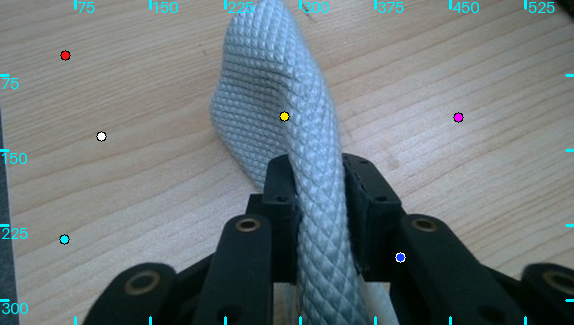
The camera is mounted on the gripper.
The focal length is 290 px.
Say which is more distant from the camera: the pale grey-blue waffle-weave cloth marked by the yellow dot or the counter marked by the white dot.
The counter.

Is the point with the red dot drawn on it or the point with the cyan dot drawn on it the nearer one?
The point with the cyan dot drawn on it.

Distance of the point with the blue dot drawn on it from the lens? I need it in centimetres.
7.2 cm.

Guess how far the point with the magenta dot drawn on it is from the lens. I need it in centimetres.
14.3 cm.

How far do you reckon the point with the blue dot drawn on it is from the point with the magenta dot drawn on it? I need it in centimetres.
10.2 cm.

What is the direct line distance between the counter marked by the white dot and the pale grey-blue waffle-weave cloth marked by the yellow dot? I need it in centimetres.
10.1 cm.

